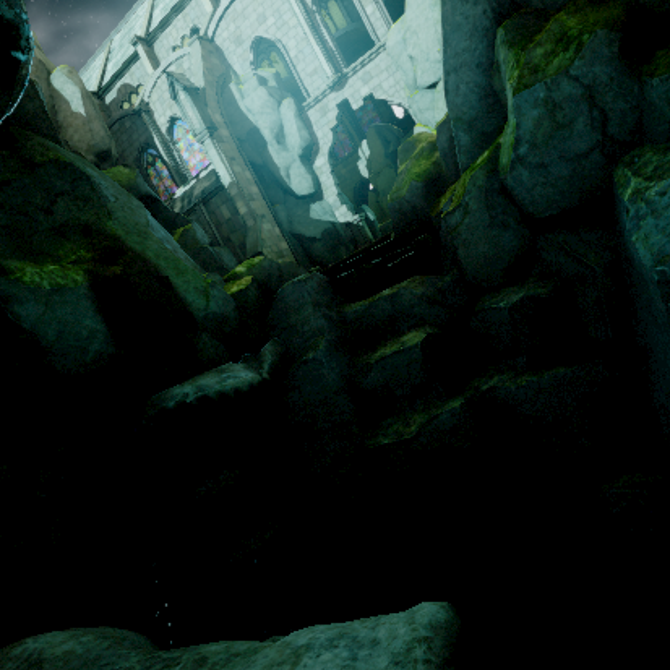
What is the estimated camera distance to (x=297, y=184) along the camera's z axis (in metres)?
28.0

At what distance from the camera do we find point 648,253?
5.93 m

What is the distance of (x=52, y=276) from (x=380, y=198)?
35.3 meters

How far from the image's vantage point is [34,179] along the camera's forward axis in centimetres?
902

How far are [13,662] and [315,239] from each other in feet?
80.1

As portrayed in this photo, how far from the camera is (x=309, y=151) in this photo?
28095 mm

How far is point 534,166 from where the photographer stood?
25.4 ft

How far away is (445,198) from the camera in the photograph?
11.4 m

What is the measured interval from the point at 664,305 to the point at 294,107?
2488 cm

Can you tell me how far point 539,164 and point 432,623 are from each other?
6.54 meters

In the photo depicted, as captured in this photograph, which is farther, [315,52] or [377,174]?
[377,174]

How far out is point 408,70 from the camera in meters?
20.3

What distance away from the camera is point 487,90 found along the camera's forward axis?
9.24m

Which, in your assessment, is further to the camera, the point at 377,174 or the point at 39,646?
the point at 377,174

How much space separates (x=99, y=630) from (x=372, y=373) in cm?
542

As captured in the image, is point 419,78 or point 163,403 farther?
point 419,78

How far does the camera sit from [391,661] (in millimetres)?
3204

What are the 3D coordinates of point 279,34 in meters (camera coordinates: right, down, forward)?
(-2.98, -16.02, 27.10)

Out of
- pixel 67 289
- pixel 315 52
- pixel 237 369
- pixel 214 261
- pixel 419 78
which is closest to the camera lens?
pixel 67 289

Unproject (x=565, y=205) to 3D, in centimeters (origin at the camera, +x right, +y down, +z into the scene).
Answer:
(337, -193, 778)

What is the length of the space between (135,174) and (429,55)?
487 inches

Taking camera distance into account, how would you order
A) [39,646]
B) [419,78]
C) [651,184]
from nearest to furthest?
[39,646], [651,184], [419,78]

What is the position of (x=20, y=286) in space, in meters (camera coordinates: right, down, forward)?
(-4.56, -0.72, 7.27)
